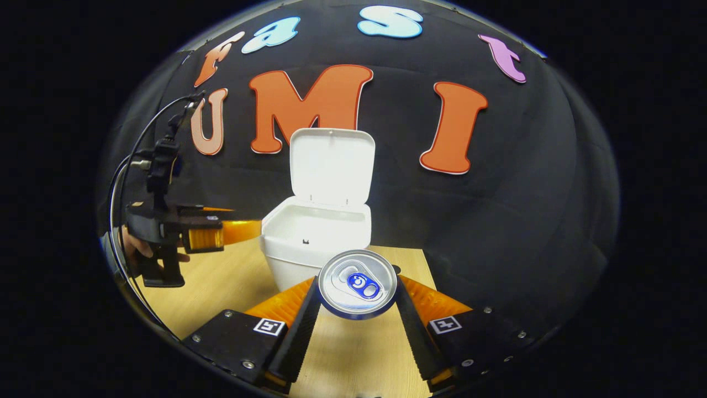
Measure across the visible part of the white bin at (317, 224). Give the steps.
Real span ~ 21.8 cm
Edge pixels: (275, 208), (370, 212)
Apparent span = sqrt((370 - 275)**2 + (212 - 208)**2) = 95 px
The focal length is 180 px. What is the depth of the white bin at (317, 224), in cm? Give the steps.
Depth = focal length * real span / apparent span = 180 * 21.8 / 95 = 41.3 cm
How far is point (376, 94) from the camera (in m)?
0.343
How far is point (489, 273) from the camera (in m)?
0.464
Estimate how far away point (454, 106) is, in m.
0.327
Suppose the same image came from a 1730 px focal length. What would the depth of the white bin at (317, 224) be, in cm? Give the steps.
Depth = focal length * real span / apparent span = 1730 * 21.8 / 95 = 397.0 cm
